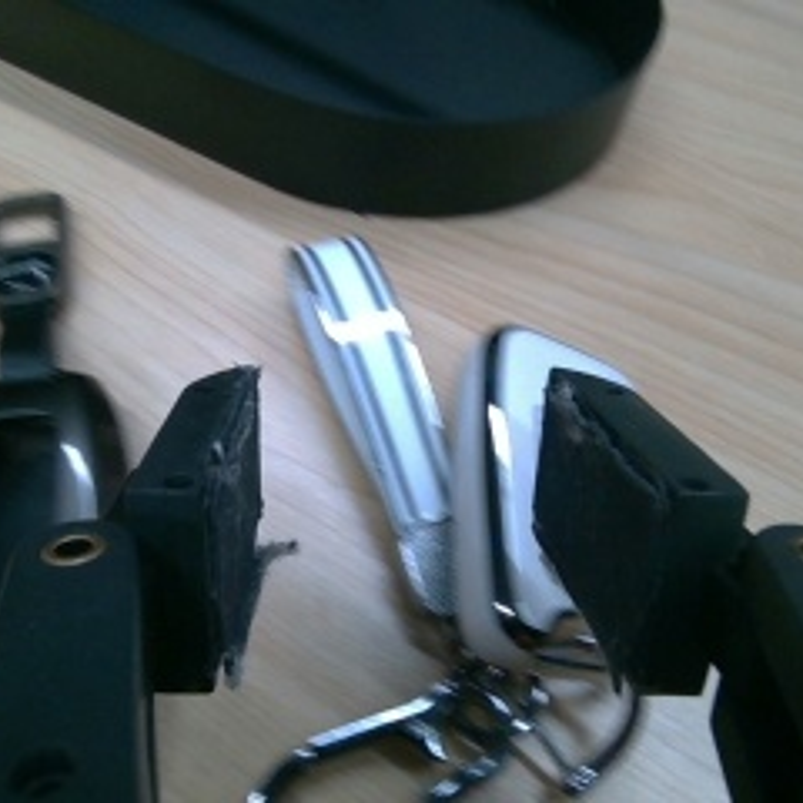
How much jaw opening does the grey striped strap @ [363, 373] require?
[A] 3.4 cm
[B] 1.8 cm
B
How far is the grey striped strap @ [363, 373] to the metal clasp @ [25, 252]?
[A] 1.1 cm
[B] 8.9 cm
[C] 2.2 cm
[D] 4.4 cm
B
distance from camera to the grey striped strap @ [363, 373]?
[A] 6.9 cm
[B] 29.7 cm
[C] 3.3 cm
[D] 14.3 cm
D
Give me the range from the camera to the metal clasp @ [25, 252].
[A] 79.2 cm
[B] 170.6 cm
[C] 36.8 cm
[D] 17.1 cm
D
